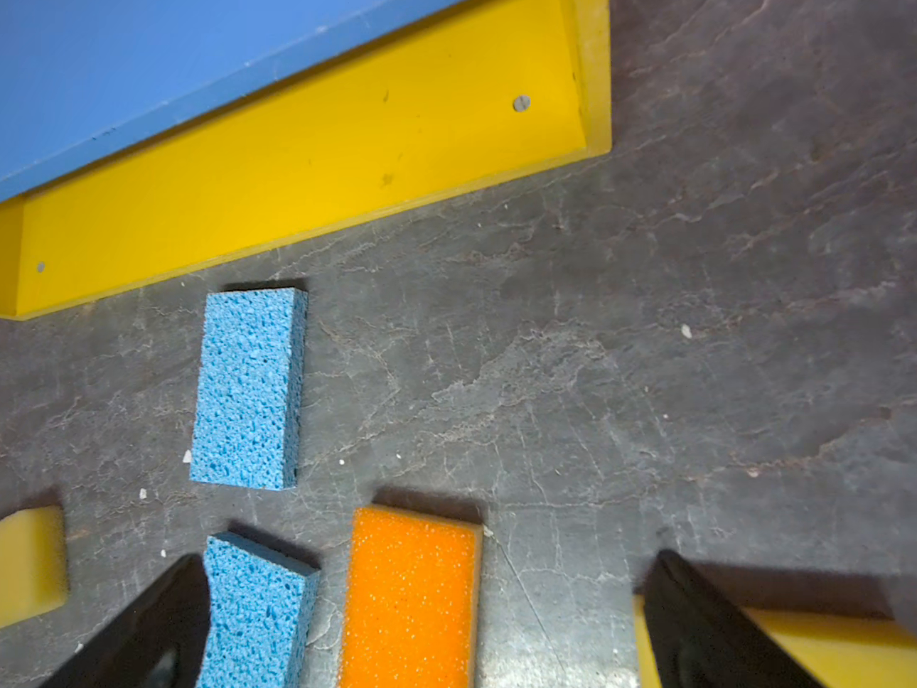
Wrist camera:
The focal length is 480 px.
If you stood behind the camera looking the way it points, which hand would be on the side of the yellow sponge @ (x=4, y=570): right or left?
Left.
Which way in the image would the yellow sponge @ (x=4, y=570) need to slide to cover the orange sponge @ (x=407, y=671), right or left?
Right.
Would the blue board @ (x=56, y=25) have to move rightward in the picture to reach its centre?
Yes.
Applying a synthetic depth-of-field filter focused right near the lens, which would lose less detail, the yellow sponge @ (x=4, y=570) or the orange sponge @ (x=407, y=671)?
The orange sponge.
